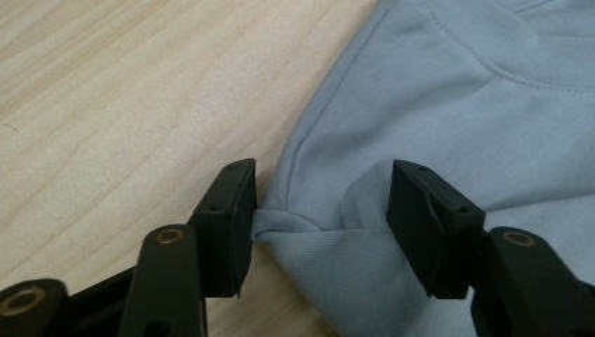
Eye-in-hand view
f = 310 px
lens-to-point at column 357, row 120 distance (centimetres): 9.9
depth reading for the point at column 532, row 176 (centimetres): 11.0
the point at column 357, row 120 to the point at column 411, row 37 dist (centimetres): 4.6
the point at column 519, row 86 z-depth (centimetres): 11.5
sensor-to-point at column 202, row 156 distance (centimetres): 11.2
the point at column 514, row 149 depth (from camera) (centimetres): 11.1
